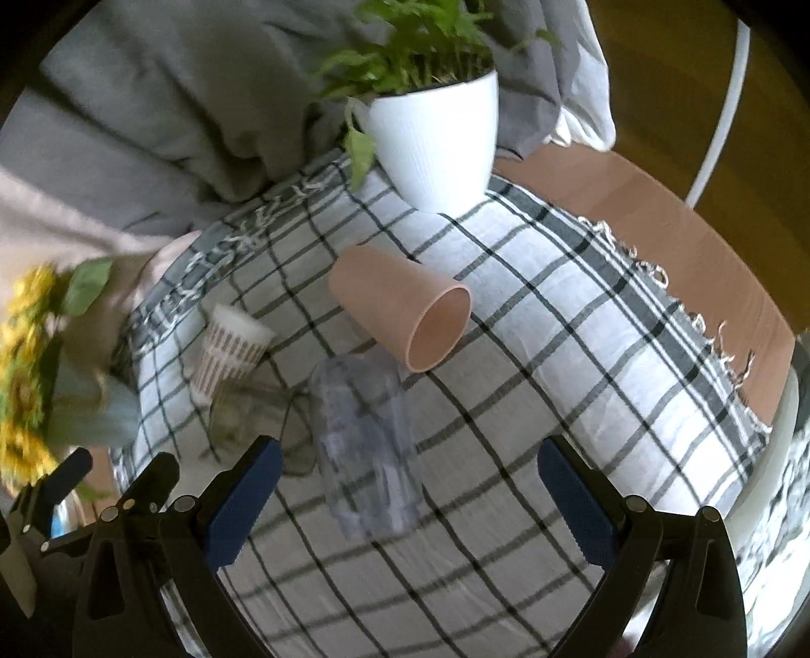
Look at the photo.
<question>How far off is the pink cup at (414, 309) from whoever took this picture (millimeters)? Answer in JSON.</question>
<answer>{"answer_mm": 204}</answer>
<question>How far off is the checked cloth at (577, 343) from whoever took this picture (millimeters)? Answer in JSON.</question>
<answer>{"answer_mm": 240}</answer>
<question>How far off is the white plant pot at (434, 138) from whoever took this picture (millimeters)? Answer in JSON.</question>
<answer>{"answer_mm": 223}</answer>
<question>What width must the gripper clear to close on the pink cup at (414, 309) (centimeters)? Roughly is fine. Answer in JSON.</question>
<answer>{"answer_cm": 6}</answer>
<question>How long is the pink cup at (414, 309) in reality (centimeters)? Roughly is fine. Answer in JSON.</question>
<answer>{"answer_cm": 12}</answer>
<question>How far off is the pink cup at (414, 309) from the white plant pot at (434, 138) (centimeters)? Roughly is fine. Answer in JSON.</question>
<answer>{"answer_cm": 16}</answer>
